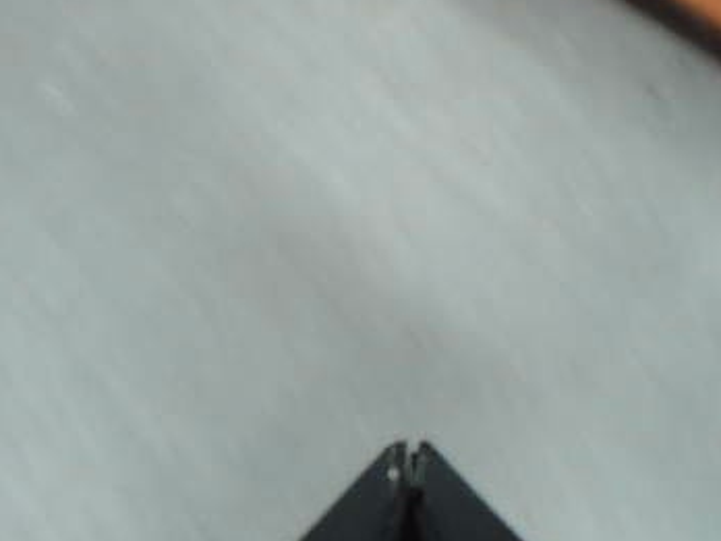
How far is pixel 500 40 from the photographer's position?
56.7 centimetres

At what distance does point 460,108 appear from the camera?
554 millimetres

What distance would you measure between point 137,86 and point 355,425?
0.285 meters

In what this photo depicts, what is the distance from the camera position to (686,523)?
42.5 cm

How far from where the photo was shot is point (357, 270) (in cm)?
52.8

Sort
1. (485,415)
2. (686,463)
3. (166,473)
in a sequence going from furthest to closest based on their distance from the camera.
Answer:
(166,473)
(485,415)
(686,463)

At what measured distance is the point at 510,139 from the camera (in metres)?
0.536

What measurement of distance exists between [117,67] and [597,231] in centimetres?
34.3

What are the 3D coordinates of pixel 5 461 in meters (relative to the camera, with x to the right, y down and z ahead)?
(-0.197, 0.106, 0.534)

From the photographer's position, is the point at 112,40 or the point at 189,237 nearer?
the point at 189,237

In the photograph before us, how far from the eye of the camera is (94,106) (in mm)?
633

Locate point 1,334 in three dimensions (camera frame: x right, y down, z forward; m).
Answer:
(-0.213, 0.038, 0.572)

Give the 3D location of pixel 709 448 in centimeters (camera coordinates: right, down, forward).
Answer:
(16.5, 8.4, 43.6)

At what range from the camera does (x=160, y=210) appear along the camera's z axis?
0.582 metres

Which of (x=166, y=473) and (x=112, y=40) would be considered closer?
(x=166, y=473)

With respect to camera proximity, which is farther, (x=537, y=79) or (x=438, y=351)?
(x=537, y=79)

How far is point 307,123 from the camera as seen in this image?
581 mm

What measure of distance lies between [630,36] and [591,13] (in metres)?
0.029

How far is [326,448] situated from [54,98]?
32.0cm

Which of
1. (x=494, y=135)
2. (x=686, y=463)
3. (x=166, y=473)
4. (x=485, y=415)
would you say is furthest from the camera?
(x=494, y=135)

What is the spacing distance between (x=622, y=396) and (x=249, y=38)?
0.337 m

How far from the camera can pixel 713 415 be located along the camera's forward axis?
0.443 meters

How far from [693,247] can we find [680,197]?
0.030 metres
